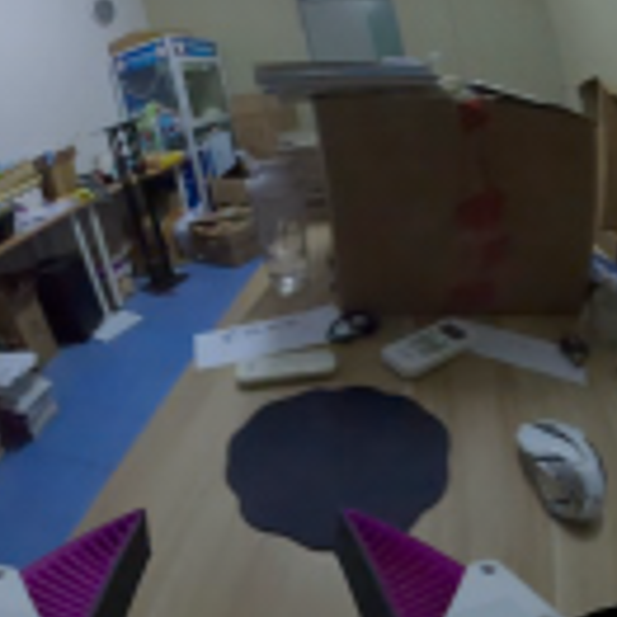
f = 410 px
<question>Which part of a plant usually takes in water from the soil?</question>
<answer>The roots usually take in water from the soil.</answer>
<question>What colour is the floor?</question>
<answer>Blue</answer>
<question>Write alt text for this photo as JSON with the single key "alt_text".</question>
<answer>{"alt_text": "A gripper over a wooden desk holding a dark mat, a computer mouse and a big cardboard box, in a cluttered room."}</answer>
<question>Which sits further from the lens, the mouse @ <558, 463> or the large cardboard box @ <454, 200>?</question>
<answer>The large cardboard box</answer>
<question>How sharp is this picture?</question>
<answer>Blurry and low in detail</answer>
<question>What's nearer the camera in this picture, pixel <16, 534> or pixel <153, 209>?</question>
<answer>Pixel <16, 534></answer>
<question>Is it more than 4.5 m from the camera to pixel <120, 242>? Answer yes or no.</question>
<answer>No</answer>
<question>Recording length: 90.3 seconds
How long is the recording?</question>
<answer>The recording is 90.3 seconds long.</answer>
